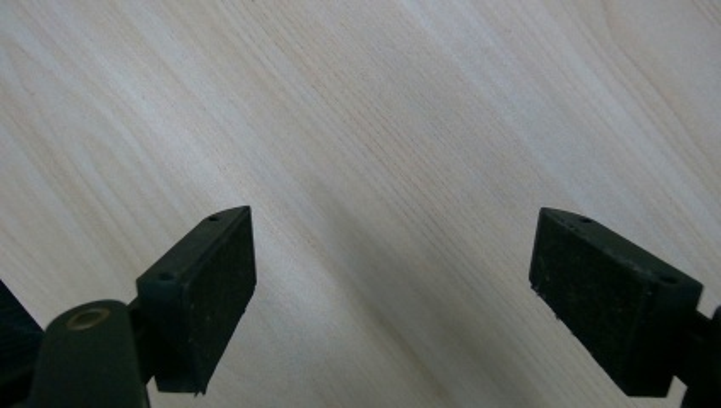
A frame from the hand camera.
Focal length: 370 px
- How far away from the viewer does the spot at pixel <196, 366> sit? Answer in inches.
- 2.7 inches
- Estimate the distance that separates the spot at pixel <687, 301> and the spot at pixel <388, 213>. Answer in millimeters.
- 90 millimeters
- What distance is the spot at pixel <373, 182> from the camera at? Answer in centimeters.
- 13.9 centimeters
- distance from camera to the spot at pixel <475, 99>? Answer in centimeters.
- 13.5 centimeters
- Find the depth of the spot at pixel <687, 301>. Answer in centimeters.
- 6.1 centimeters
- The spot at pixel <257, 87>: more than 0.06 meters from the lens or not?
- Yes
